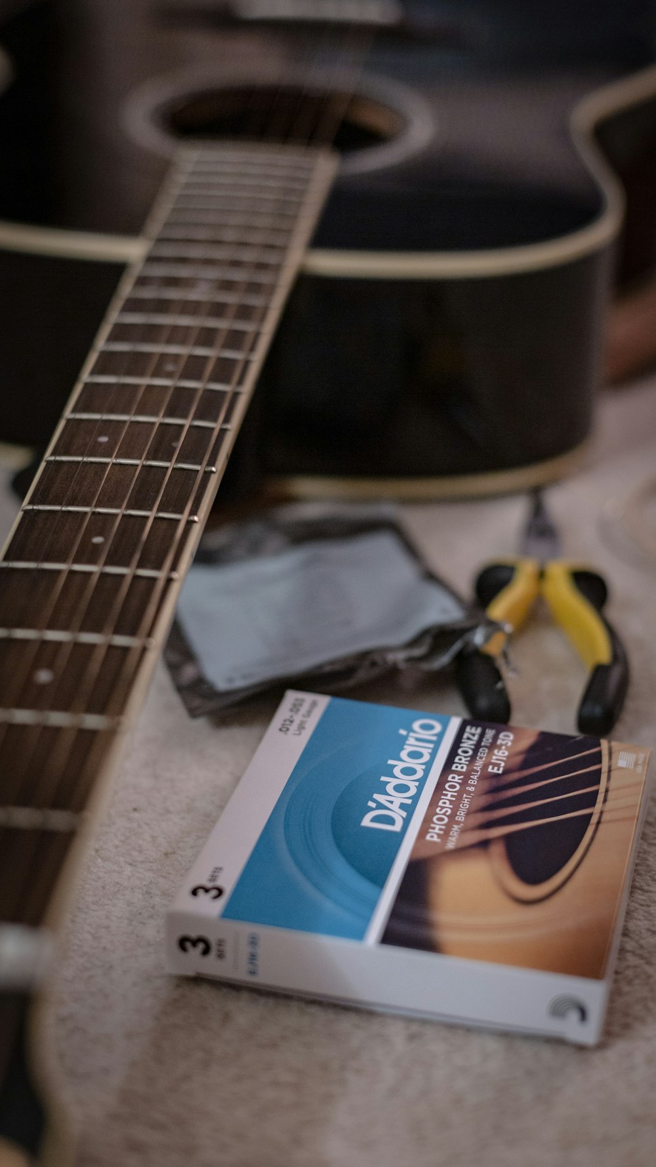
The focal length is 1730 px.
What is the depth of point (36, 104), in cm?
72.0
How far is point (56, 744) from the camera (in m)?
0.405
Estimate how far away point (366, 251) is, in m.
0.611
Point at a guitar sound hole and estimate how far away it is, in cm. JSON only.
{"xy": [283, 117], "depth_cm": 74.3}
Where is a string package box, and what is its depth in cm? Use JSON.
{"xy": [419, 868], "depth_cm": 44.3}
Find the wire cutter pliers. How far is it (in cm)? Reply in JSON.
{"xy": [566, 610], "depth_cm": 56.2}
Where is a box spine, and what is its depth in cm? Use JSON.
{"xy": [388, 978], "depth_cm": 42.3}
